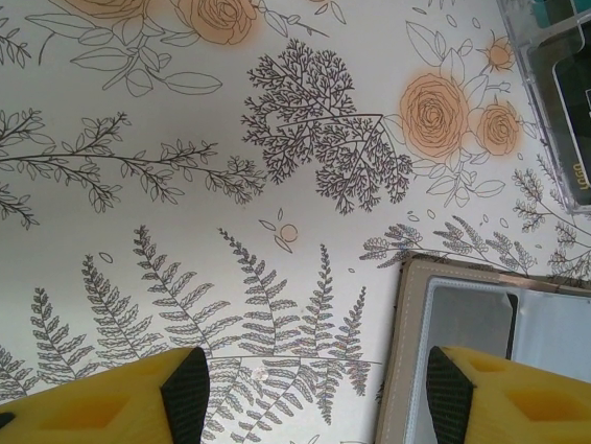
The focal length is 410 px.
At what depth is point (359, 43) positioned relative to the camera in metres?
0.175

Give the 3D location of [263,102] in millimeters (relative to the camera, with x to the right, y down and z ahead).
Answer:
(-13, -47, 162)

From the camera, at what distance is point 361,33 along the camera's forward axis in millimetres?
175

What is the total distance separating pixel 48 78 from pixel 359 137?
0.387ft

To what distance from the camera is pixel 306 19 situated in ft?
0.545

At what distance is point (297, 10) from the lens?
165mm

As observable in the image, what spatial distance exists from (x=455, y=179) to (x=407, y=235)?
0.128 feet

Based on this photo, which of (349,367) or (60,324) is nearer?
(60,324)

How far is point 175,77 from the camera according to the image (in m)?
0.150

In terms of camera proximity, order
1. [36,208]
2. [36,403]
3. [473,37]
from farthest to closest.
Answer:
[473,37], [36,208], [36,403]

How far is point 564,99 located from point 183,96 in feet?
0.638

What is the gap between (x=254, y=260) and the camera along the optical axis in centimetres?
16.3

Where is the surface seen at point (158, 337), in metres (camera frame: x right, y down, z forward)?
(-0.050, 0.043, 0.151)

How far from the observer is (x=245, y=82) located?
0.159 meters

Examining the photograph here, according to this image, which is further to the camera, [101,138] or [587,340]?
[587,340]

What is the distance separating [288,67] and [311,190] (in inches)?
2.00

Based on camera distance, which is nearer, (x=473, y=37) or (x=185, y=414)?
(x=185, y=414)

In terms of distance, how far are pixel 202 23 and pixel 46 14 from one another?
5.0 centimetres

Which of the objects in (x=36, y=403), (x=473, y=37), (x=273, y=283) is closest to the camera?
(x=36, y=403)

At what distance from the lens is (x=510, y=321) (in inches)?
7.87

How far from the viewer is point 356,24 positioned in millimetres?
174

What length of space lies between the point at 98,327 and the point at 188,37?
0.359ft

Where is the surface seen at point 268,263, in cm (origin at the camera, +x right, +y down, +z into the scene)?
(-1.1, 1.7, 16.5)
